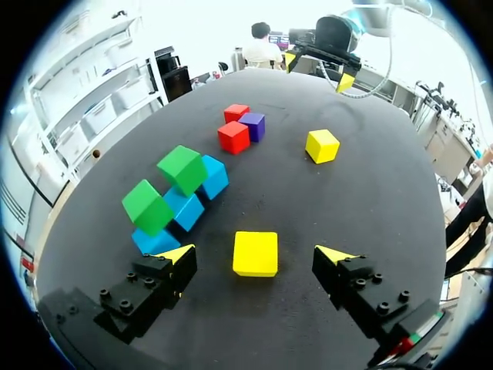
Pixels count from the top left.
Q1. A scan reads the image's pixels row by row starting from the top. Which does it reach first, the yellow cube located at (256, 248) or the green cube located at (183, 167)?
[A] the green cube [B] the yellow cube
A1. A

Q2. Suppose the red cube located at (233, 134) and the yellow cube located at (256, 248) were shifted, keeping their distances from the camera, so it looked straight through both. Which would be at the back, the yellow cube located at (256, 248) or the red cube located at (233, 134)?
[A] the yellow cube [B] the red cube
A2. B

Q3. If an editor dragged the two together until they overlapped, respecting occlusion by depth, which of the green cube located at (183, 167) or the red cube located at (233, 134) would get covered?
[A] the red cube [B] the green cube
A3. A

